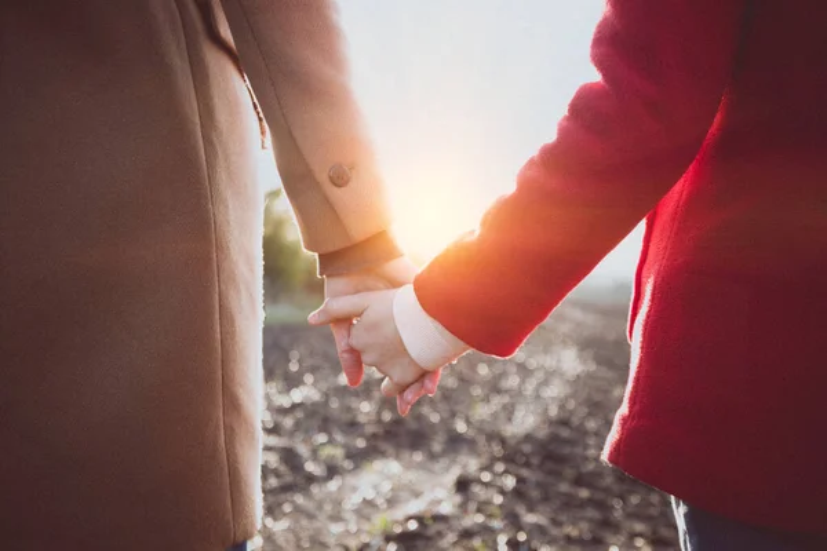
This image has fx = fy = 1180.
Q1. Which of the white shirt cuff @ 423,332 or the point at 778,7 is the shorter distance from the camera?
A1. the point at 778,7

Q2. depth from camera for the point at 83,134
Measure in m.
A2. about 0.941 m

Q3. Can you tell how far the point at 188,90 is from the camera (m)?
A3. about 0.983 m

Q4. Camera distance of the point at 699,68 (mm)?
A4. about 880 mm

